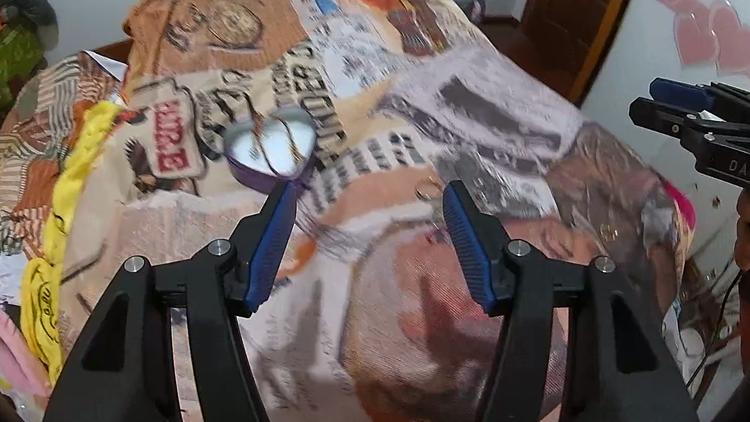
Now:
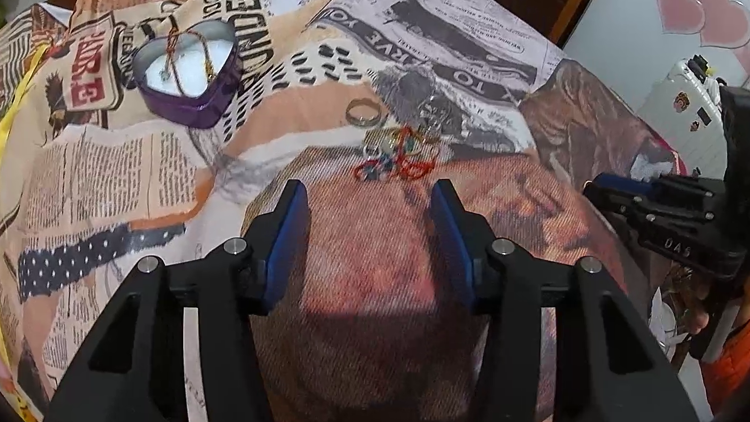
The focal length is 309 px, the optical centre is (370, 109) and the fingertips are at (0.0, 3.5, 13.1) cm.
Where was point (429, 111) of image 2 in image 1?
[477, 186]
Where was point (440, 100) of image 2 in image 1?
[485, 177]
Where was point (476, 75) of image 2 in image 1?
[511, 152]
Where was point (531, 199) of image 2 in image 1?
[549, 249]
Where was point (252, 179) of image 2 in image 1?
[353, 244]
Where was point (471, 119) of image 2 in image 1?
[508, 190]
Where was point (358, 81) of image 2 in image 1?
[422, 165]
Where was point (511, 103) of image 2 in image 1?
[538, 174]
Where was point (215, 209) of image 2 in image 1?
[323, 267]
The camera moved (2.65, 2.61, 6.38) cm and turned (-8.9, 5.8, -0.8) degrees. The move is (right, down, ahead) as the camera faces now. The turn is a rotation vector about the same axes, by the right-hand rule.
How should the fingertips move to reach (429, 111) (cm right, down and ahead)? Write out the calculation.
In image 1: (477, 186)
Lens distortion: too large to triangulate
Depth ≈ 19.6 cm
Right of the camera = (x - centre x) × depth / focal length = (429 - 370) × 19.6 / 309 = 3.7 cm
Down from the camera = (y - centre y) × depth / focal length = (111 - 109) × 19.6 / 309 = 0.1 cm
Offset = (right, down, depth) - fingertips = (3.7, 0.1, 19.6) - (0.0, 3.5, 13.1) = (3.7, -3.4, 6.5) cm
Is that point where the fingertips would close? no
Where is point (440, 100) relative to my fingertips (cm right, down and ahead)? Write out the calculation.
In image 1: (485, 177)
Lens distortion: too large to triangulate
Depth ≈ 20.5 cm
Right of the camera = (x - centre x) × depth / focal length = (440 - 370) × 20.5 / 309 = 4.6 cm
Down from the camera = (y - centre y) × depth / focal length = (100 - 109) × 20.5 / 309 = -0.6 cm
Offset = (right, down, depth) - fingertips = (4.6, -0.6, 20.5) - (0.0, 3.5, 13.1) = (4.6, -4.1, 7.4) cm
Is that point where the fingertips would close? no
